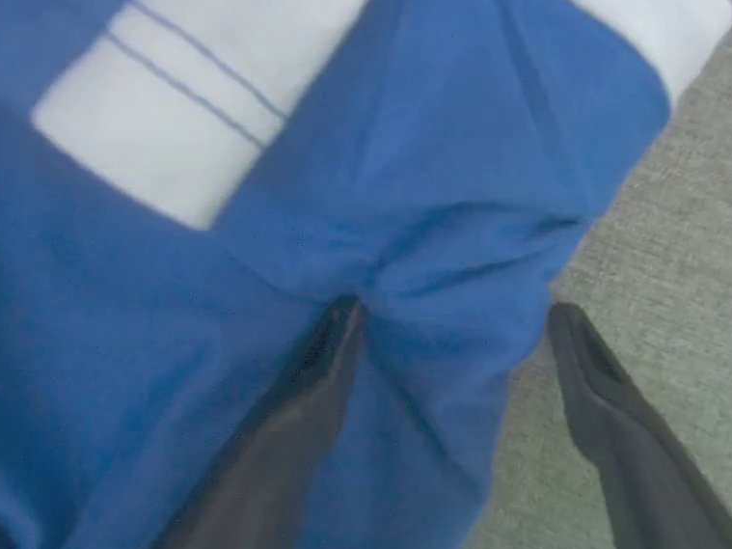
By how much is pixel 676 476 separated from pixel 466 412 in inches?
1.57

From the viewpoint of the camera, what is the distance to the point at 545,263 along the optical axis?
0.295 ft

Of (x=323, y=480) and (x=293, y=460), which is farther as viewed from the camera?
(x=323, y=480)

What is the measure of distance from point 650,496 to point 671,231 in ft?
0.18

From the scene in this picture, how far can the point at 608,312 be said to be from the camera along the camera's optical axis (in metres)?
0.09

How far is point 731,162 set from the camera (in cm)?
8.8

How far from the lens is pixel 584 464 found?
0.307 feet

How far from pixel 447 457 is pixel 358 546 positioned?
0.084 feet

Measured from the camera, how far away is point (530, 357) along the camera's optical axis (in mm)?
95

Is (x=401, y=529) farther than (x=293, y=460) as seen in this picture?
Yes

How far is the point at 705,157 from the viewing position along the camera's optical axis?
89mm

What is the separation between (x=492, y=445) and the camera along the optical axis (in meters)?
0.09

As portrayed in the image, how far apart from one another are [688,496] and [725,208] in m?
0.06

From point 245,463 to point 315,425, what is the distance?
0.01 meters

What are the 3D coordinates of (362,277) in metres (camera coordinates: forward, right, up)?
(0.099, 0.000, -0.001)

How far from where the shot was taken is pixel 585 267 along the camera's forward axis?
9.3 centimetres

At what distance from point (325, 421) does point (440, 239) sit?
39 millimetres

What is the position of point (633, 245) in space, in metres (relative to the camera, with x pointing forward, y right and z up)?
(0.092, 0.055, 0.006)

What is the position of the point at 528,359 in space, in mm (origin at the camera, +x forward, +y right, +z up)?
(95, 34, -18)

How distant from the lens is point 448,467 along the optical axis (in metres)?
0.10
